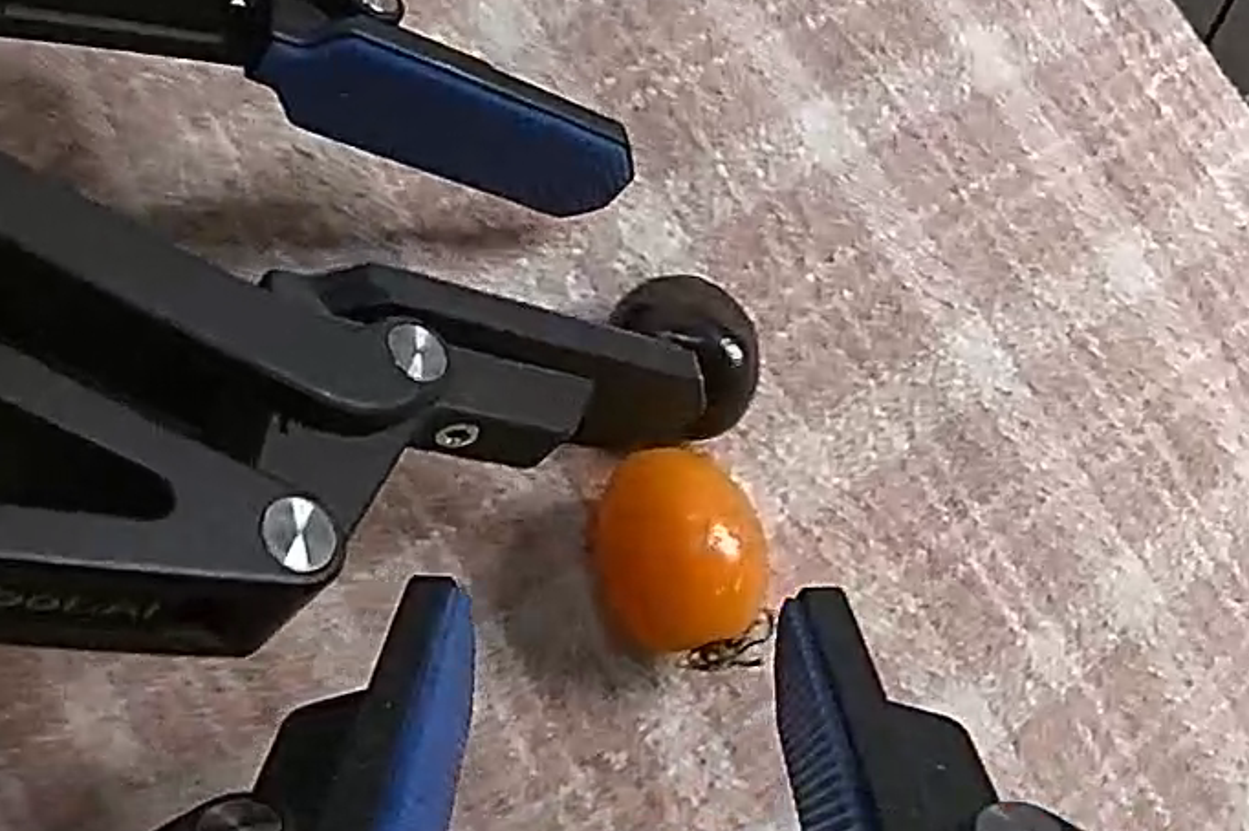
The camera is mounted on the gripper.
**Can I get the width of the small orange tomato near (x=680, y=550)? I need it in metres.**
It measures about 0.024 meters.

